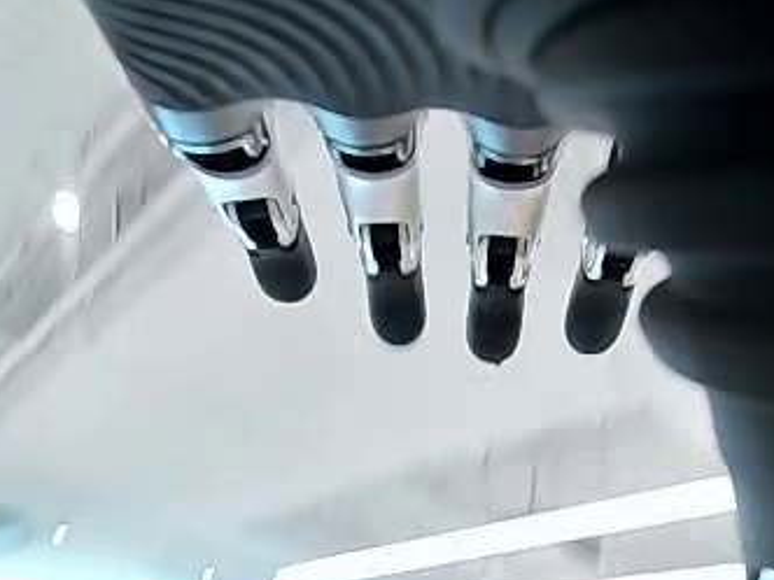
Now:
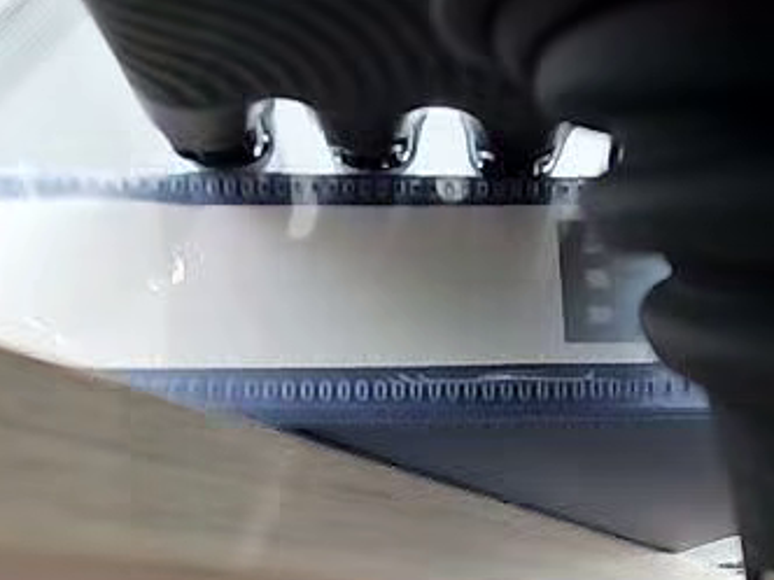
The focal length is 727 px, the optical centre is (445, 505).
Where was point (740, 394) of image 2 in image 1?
on the gripper
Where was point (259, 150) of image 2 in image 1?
moved
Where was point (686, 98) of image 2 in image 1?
on the gripper
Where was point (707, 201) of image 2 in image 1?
on the gripper
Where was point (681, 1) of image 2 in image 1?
on the gripper
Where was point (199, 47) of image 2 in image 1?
on the gripper
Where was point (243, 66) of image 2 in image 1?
on the gripper
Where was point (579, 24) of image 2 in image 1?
on the gripper
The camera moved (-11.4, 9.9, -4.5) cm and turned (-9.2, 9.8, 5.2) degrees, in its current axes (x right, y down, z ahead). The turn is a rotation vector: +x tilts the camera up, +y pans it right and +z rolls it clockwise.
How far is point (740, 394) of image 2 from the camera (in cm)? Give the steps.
Match in image 1: it moves with the camera, so can't triangulate
Estimated depth: about 6.2 cm
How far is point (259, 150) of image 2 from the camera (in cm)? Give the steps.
Match in image 1: it moved, so can't triangulate
Estimated depth: about 11.1 cm
